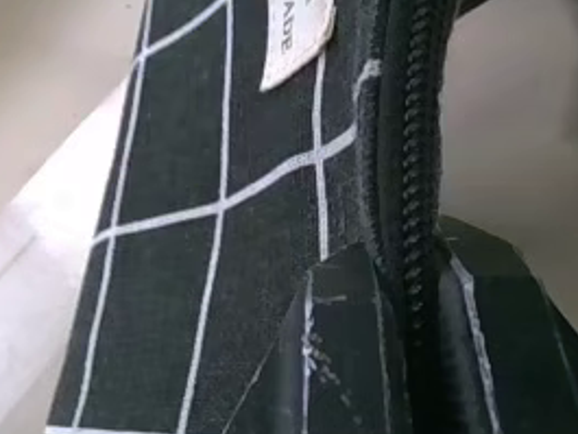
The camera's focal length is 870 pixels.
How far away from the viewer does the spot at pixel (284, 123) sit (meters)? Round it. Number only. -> 0.13
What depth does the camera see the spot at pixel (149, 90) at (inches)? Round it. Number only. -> 7
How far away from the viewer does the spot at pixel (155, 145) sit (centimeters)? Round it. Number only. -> 18
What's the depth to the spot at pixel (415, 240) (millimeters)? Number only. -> 80
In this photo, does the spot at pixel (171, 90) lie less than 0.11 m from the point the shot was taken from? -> no
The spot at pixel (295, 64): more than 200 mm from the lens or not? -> no
